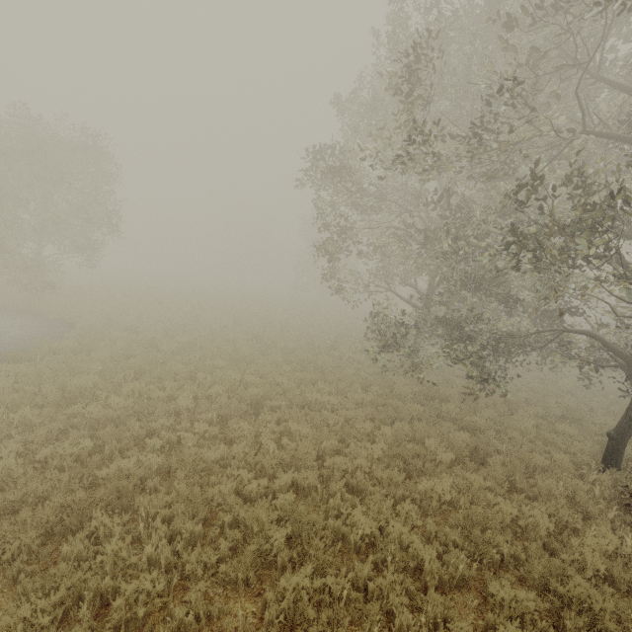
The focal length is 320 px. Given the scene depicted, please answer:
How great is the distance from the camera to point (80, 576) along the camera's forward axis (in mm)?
4359

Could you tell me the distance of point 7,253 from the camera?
17422 mm

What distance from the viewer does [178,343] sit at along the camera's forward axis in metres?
15.3

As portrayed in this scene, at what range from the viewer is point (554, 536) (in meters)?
6.36

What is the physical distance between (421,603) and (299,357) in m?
10.9

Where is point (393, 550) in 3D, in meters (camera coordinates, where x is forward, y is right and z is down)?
(5.12, 1.26, 3.80)

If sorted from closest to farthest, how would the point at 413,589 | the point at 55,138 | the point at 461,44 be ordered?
the point at 413,589
the point at 461,44
the point at 55,138

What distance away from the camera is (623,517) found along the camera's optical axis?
22.4 ft

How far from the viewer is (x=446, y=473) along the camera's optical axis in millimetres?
8008

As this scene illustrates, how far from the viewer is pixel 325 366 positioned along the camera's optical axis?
14547mm

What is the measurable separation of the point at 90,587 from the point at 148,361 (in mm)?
9306

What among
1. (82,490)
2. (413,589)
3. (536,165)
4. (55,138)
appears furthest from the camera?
(55,138)

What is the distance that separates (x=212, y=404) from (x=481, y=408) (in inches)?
384

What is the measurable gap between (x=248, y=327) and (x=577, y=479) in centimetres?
1635

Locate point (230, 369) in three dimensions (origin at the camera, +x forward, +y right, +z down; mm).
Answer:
(12633, -3415, 2152)

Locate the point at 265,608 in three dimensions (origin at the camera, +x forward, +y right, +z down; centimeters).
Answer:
(433, -70, 401)

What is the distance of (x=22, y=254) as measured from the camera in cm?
1875

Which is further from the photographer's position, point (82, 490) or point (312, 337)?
point (312, 337)

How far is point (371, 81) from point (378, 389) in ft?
52.6

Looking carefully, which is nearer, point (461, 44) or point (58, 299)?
point (461, 44)

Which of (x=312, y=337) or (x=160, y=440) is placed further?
(x=312, y=337)

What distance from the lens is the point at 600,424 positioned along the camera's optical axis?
1241cm

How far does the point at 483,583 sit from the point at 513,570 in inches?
32.5
